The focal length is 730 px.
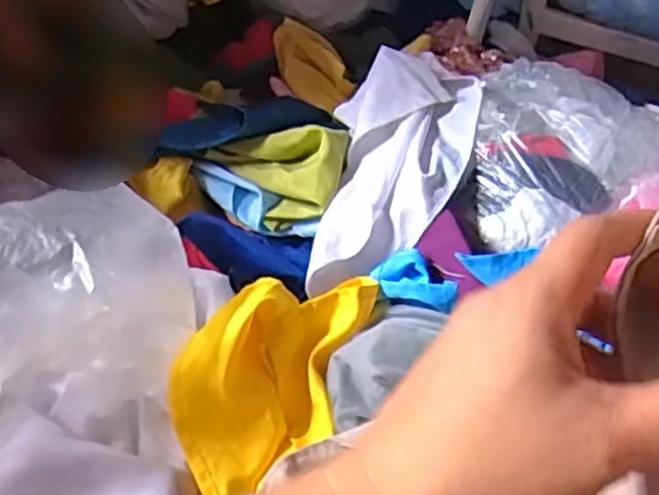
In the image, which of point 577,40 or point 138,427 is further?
point 577,40

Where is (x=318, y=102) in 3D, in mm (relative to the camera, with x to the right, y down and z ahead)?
(-16, -208, 1049)

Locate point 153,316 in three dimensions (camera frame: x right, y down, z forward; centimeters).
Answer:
(-15.8, 6.2, 66.6)

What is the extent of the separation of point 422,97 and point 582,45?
589mm

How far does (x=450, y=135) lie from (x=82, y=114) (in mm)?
643

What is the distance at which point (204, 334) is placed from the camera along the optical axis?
667 millimetres

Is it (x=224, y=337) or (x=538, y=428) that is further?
(x=224, y=337)

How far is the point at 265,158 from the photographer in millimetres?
855

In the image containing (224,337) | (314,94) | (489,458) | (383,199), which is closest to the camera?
(489,458)

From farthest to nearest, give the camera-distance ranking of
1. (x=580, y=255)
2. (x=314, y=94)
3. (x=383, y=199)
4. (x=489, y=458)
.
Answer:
(x=314, y=94), (x=383, y=199), (x=580, y=255), (x=489, y=458)

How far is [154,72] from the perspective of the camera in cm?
124.1

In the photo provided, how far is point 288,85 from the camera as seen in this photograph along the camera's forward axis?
1.073 m

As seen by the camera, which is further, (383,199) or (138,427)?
(383,199)

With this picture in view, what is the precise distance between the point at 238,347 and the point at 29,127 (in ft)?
2.273

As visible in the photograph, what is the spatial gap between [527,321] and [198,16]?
1.354 metres

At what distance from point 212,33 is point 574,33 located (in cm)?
68.3

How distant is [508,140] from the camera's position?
0.821m

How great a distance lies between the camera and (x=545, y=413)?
203 mm

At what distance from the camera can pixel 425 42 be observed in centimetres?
107.0

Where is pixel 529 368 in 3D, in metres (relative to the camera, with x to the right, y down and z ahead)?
(0.058, 0.035, 0.209)

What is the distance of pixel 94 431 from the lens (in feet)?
2.146

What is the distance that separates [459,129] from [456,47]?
20.4 centimetres

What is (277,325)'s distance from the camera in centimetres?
67.5
